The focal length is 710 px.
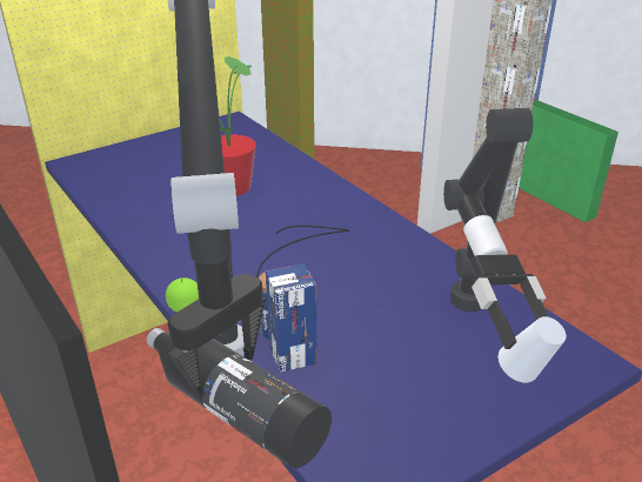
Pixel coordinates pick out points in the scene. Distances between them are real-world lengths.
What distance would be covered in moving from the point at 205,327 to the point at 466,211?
0.579m

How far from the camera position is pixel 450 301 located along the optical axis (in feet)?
4.790

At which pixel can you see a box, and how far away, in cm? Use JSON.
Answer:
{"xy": [292, 316], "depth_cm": 122.6}

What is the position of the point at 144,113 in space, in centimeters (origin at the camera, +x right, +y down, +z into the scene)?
(-53.7, -38.6, 214.1)

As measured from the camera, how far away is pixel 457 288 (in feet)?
4.744

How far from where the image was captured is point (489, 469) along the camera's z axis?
1.114 meters

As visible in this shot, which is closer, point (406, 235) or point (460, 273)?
point (460, 273)

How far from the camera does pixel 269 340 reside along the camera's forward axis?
1327 millimetres

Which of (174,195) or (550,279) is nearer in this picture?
(174,195)

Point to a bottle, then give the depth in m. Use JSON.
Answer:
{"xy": [252, 401], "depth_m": 0.895}

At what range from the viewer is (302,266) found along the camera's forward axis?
1257 millimetres

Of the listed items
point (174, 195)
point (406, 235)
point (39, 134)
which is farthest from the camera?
point (39, 134)

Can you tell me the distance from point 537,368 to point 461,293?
35.2 cm

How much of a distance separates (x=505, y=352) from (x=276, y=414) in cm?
43.1

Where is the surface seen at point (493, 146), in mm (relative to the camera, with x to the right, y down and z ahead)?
(286, -157, 1192)

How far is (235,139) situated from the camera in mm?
1855

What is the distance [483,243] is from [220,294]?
20.54 inches

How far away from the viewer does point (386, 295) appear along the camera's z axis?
1.484m

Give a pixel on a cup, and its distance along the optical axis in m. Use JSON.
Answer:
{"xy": [532, 349], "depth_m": 1.074}

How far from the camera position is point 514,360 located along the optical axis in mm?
1103
